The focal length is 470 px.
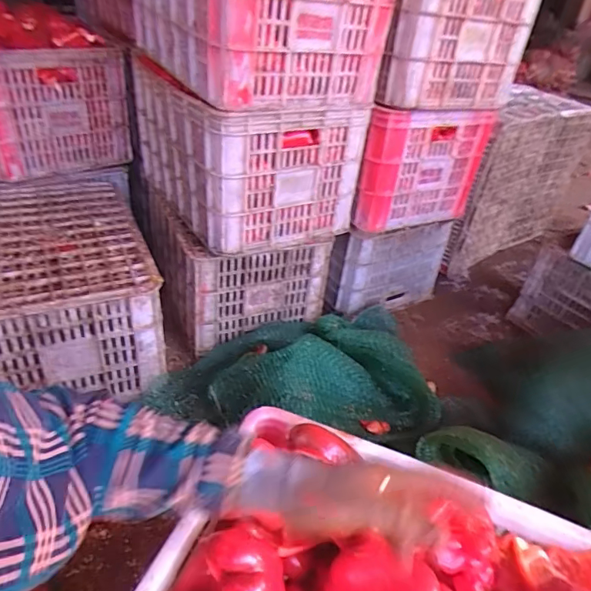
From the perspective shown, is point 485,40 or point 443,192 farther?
point 443,192

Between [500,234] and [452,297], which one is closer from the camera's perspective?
[452,297]

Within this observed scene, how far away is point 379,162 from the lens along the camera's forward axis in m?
1.037

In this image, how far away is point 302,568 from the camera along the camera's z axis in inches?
21.43

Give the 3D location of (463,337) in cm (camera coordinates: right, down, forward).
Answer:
(47.6, 11.9, 132.0)

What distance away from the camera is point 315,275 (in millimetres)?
1119

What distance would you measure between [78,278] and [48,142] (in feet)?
1.412

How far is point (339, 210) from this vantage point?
104.0 cm

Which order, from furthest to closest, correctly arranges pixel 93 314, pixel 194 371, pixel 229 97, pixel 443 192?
pixel 443 192 → pixel 194 371 → pixel 93 314 → pixel 229 97

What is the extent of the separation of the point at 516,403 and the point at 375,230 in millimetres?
505

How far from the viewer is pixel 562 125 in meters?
1.564

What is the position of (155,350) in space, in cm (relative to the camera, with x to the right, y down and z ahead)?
(-28.2, 11.0, 93.5)

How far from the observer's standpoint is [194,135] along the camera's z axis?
0.839 m

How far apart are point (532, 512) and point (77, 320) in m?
0.745

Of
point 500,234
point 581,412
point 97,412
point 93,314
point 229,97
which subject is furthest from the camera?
point 500,234

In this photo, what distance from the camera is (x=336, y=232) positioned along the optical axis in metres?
1.072

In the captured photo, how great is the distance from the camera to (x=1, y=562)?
0.238m

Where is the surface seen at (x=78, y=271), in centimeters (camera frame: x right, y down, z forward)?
(-39.5, -4.4, 85.0)

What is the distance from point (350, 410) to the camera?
3.283 feet

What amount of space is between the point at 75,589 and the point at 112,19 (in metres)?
1.153

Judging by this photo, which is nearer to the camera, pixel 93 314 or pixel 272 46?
pixel 272 46

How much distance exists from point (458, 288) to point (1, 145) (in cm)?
133.1

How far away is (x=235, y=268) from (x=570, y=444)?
2.456 feet
